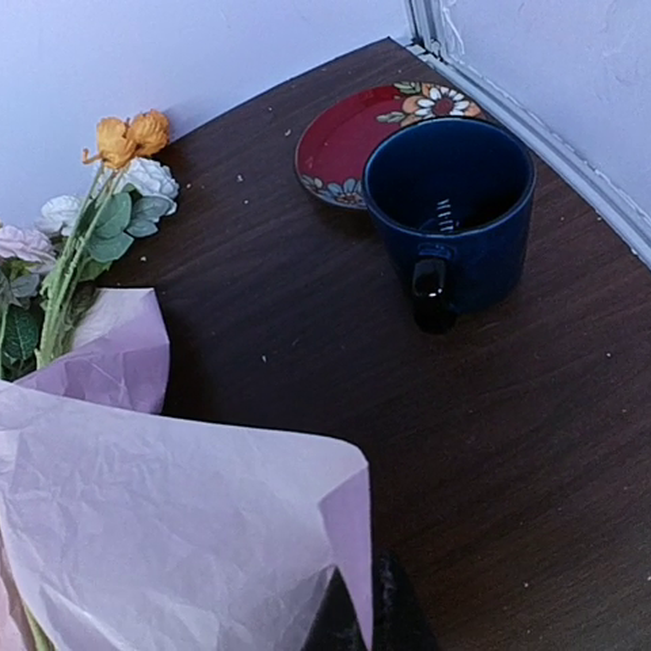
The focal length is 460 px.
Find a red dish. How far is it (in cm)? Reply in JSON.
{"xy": [334, 149], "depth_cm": 36.2}
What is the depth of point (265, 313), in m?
0.31
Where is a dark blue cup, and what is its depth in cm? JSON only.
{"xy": [448, 183], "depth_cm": 26.7}
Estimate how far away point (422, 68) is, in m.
0.41
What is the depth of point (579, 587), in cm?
18.6
